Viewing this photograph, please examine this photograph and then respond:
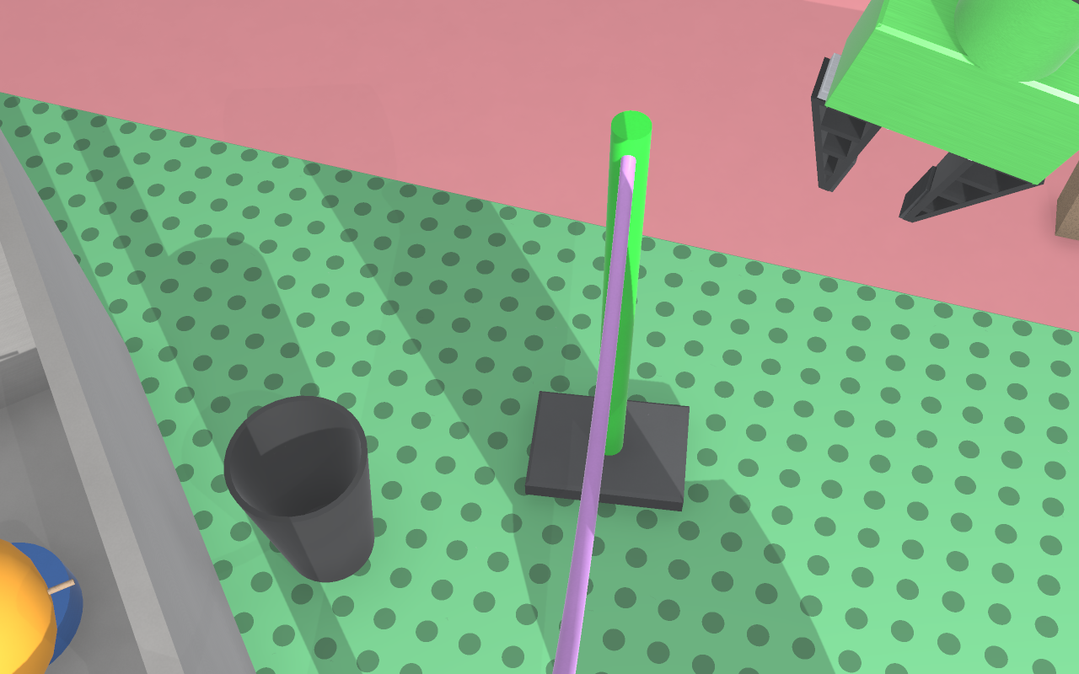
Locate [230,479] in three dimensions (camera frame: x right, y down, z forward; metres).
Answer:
(-0.145, 0.067, 0.525)

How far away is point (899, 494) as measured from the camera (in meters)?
0.622

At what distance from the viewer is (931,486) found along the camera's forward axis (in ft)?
2.048

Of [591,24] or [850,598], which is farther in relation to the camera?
[591,24]

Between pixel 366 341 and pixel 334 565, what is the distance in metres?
0.159

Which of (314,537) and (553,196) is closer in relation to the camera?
(314,537)

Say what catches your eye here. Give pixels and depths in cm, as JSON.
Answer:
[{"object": "cup", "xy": [304, 478], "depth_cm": 59.7}]

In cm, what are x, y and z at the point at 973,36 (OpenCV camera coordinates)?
(14.4, -10.0, 37.1)

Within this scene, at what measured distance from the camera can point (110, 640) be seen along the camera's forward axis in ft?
1.901

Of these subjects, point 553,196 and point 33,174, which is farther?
point 553,196

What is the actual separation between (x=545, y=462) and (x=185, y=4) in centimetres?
187.1

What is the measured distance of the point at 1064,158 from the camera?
0.411 m

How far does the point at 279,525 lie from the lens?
516mm

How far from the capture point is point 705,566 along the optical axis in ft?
1.968

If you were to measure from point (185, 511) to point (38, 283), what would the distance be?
0.188 meters

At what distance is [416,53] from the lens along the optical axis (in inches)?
82.94

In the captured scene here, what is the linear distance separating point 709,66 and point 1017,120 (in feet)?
5.681

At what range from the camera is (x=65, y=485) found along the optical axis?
630 mm
